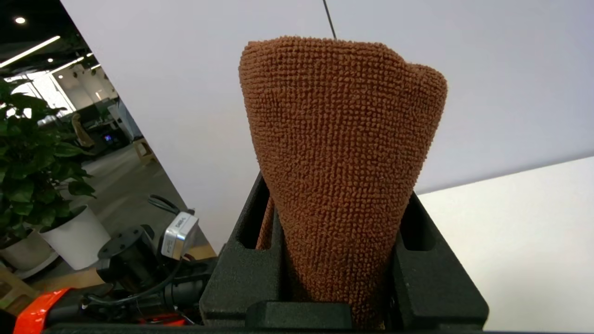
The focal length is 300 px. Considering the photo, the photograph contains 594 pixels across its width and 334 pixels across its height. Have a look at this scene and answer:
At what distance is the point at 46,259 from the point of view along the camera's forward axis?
2262 mm

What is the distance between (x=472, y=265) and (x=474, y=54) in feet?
1.074

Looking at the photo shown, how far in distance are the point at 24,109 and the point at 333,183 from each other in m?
2.433

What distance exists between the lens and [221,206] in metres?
0.688

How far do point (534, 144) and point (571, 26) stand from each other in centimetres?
19.6

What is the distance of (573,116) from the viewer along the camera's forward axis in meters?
0.507

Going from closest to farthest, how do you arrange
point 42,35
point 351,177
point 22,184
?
1. point 351,177
2. point 22,184
3. point 42,35

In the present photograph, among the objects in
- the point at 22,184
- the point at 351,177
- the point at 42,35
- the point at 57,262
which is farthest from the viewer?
the point at 42,35

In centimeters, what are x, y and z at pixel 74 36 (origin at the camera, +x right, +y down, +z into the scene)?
(-264.8, -155.2, 350.1)

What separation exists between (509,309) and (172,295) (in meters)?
0.396

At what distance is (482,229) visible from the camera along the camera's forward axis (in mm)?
478

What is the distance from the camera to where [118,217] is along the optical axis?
2496 millimetres

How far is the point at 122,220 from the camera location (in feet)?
7.937

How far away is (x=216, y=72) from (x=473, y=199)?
520mm

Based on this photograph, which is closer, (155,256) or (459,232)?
(155,256)

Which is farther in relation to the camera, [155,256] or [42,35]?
[42,35]

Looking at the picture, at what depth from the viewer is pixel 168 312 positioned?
1.113ft

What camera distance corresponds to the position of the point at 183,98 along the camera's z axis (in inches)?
22.55

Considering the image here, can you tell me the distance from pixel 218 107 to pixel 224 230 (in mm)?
303

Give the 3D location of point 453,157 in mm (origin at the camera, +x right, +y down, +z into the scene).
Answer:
(296, -22, 576)

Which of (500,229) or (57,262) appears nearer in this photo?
(500,229)

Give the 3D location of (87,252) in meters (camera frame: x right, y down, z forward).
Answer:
(-1.509, 0.597, 2.129)

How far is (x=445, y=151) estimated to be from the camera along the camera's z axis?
0.572 m
